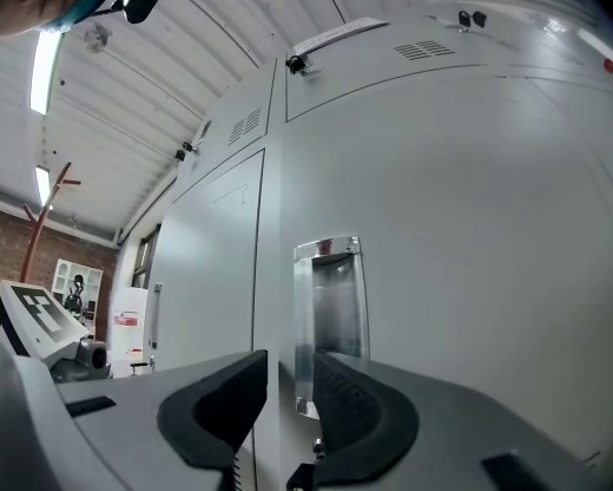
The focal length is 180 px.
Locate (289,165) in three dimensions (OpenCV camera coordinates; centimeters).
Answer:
(-1.6, -8.0, 17.2)

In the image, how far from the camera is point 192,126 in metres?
1.42

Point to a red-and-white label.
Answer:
[127, 319]

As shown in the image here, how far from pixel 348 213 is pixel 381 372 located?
0.324ft

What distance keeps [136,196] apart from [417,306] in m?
3.22

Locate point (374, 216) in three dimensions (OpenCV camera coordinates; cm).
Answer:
(4.5, -1.9, 11.5)

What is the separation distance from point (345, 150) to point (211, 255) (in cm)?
17.4

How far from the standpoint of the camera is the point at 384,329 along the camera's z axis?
0.294 feet

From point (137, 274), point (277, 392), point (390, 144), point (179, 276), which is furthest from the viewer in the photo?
point (137, 274)

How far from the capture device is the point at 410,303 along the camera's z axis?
0.09 metres

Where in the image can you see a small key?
(296, 484)

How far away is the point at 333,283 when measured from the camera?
0.363ft

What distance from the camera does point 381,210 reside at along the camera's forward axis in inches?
4.51

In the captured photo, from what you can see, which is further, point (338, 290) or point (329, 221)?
point (329, 221)

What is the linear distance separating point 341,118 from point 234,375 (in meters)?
0.22

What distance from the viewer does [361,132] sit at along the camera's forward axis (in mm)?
145

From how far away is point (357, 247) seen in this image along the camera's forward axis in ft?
0.37

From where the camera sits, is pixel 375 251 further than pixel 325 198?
No

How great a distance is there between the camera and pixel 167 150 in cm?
155.1
